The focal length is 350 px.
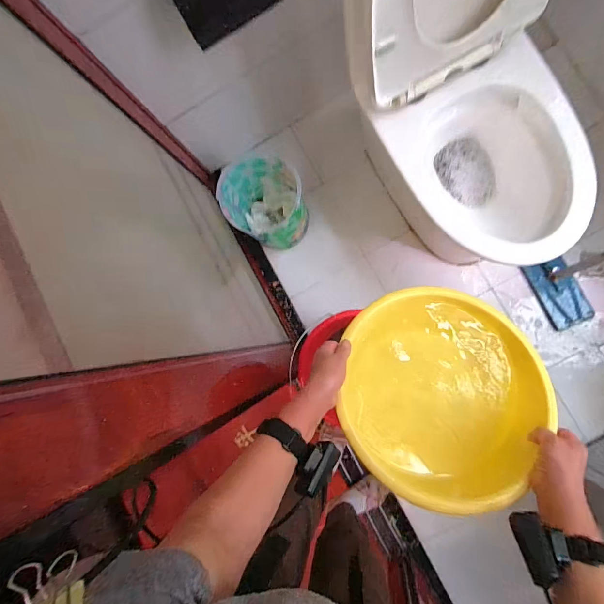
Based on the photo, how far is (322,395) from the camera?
19.10 inches

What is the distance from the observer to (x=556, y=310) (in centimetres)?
106.3

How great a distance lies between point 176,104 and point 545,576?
1.229 meters

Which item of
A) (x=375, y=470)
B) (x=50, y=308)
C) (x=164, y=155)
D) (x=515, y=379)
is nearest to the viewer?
(x=50, y=308)

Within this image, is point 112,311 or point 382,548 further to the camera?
point 382,548

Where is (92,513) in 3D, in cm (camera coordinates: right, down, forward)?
(-14.9, 15.1, 25.3)

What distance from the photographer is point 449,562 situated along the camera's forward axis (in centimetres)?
111.5

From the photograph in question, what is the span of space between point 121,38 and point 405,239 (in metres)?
0.900

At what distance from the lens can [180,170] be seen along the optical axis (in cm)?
96.2

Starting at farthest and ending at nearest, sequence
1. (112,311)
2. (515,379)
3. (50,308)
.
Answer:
(515,379) > (112,311) > (50,308)

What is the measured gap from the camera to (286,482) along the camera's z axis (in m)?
0.421

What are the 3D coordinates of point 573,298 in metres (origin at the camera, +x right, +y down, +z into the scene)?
(0.855, -0.011, 1.055)

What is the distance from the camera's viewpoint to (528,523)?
1.307 feet

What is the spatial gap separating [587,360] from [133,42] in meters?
1.508

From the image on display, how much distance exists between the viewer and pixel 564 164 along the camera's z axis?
73.8cm

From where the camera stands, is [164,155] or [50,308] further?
[164,155]

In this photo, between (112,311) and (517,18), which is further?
(517,18)

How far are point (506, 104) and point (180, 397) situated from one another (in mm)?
910

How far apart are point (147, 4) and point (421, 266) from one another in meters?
0.978

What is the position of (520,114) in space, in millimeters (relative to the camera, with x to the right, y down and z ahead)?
(498, -426, 777)

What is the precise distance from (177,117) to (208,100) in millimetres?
102

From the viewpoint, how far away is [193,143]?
110.9 centimetres

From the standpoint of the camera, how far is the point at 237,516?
359 millimetres
